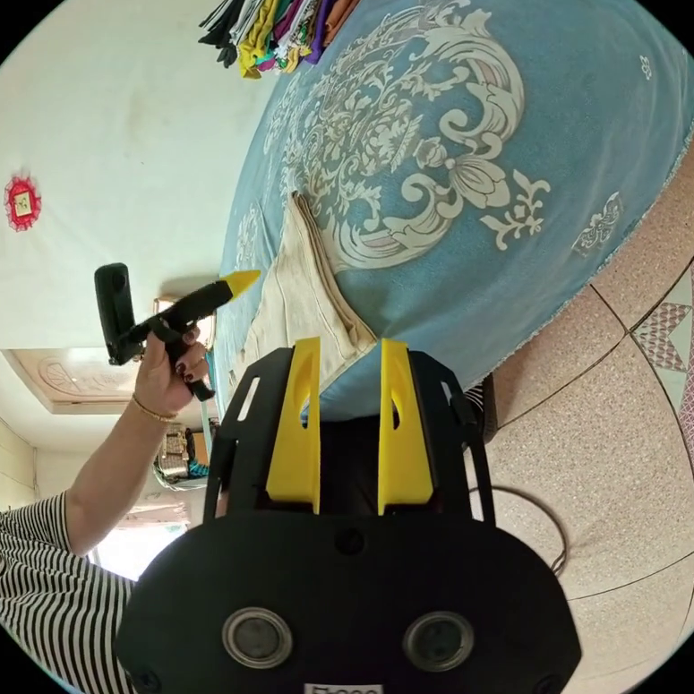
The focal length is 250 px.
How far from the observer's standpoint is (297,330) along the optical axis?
0.876 feet

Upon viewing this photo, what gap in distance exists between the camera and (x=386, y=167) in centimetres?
15.5

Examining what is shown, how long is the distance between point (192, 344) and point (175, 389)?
0.208 ft

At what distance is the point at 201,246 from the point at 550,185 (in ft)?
3.894

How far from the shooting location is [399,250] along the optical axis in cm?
16.3

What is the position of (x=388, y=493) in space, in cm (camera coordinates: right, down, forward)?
(1.1, 3.9, 6.0)

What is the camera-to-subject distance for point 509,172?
4.25 inches

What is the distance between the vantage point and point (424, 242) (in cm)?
15.2

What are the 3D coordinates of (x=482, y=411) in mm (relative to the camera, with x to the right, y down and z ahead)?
(328, 155, 547)

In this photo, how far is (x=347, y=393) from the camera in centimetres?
28.7

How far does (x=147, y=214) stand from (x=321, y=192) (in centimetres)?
96.3

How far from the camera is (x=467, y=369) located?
0.330 m

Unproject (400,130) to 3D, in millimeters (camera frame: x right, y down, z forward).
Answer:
(38, -154, 138)

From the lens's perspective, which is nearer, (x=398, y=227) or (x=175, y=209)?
(x=398, y=227)

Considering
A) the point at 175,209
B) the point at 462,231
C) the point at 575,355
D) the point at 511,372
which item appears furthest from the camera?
the point at 175,209

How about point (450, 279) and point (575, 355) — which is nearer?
point (450, 279)

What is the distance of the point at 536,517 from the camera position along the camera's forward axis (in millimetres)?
458

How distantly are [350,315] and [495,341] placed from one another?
0.656 feet

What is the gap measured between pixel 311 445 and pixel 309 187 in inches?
11.94

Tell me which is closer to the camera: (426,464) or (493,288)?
(426,464)

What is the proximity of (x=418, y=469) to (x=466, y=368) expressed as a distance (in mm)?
295

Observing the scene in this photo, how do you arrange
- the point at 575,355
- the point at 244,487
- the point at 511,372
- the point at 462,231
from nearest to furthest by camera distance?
the point at 244,487, the point at 462,231, the point at 575,355, the point at 511,372

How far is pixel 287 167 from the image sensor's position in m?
0.343
